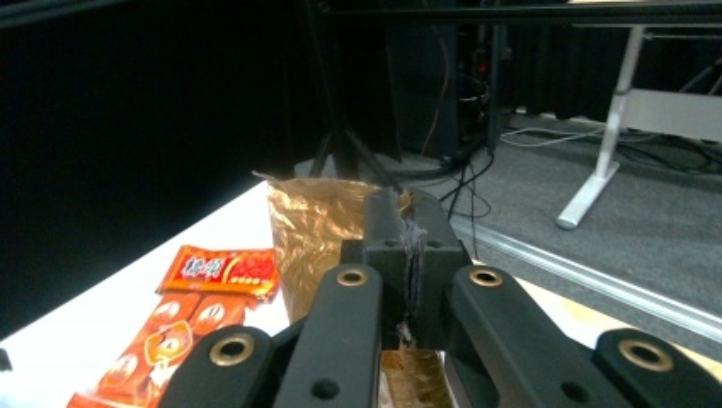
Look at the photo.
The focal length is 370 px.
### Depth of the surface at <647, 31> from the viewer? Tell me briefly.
The range from the camera to the surface at <647, 31> is 122.9cm.

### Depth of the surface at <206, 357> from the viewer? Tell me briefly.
The range from the camera to the surface at <206, 357> is 5.5cm.

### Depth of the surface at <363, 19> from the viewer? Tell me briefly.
The range from the camera to the surface at <363, 19> is 124.1cm.

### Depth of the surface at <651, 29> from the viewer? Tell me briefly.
The range from the camera to the surface at <651, 29> is 123.4cm.

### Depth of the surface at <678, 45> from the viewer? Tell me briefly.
The range from the camera to the surface at <678, 45> is 137.0cm.

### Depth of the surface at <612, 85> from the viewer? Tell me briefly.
The range from the camera to the surface at <612, 85> is 175.3cm.

